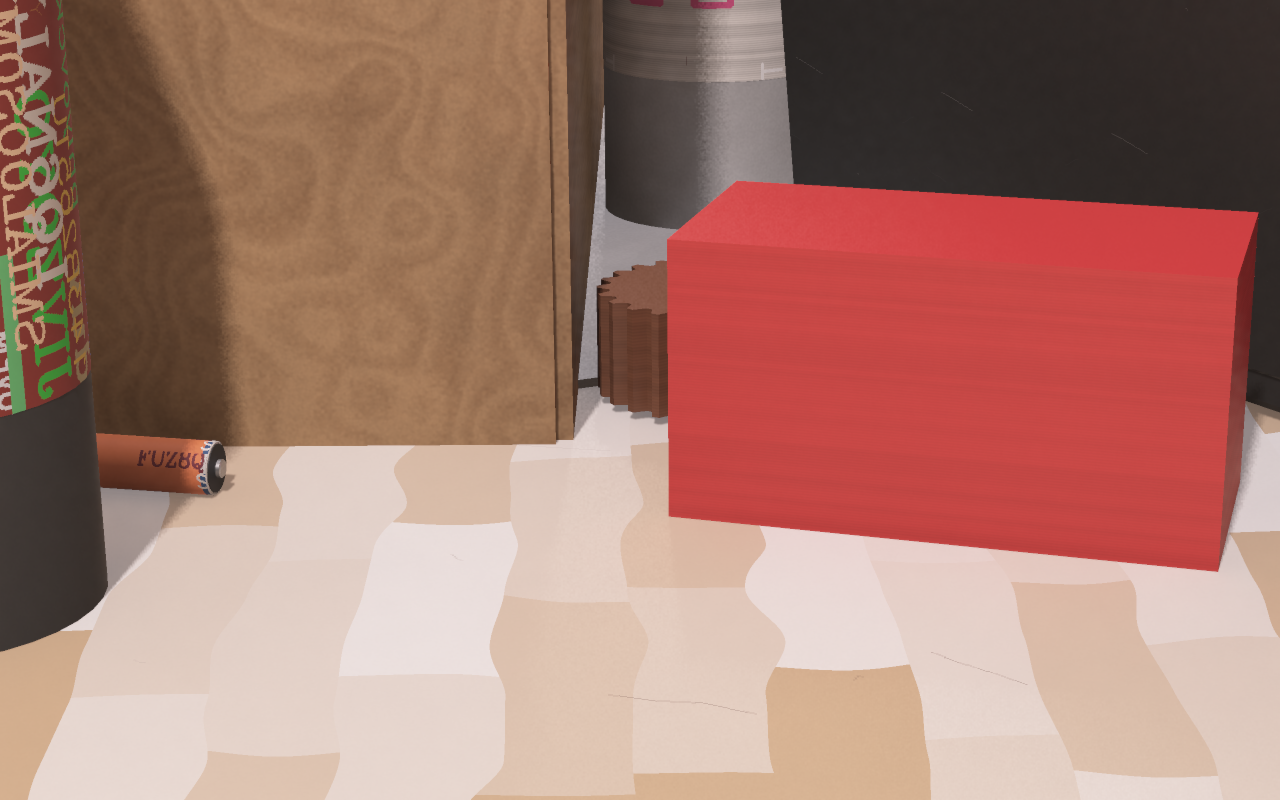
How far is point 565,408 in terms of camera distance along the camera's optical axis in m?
0.514

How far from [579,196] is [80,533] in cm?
17.5

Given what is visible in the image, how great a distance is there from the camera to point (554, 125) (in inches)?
19.51

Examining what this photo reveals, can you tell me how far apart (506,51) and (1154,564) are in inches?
6.19

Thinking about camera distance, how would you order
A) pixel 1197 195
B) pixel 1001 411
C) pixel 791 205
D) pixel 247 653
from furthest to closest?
pixel 1197 195 > pixel 791 205 > pixel 1001 411 > pixel 247 653

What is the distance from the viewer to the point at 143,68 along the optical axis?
49.0cm

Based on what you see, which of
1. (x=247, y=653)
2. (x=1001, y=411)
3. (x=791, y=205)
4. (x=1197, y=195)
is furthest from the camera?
(x=1197, y=195)

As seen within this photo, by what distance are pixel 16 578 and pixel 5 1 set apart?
3.71 inches

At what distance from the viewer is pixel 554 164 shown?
0.498 m

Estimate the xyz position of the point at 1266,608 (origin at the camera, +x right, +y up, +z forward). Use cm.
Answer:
(10.7, -3.5, 42.9)

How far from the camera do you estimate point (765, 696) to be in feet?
1.302

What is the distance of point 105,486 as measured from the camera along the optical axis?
488 mm

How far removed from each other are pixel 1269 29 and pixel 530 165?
5.79 inches

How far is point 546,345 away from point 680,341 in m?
0.052

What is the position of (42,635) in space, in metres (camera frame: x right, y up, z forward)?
(-0.100, -0.039, 0.421)

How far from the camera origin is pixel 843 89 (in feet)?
2.017

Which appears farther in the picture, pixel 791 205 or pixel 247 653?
pixel 791 205

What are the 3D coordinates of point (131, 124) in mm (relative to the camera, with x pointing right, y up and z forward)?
(-99, 54, 493)

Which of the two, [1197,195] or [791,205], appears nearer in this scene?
[791,205]

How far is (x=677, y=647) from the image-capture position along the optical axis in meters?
0.415

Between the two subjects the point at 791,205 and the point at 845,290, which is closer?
the point at 845,290

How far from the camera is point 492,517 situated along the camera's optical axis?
474mm

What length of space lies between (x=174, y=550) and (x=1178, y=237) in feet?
0.625
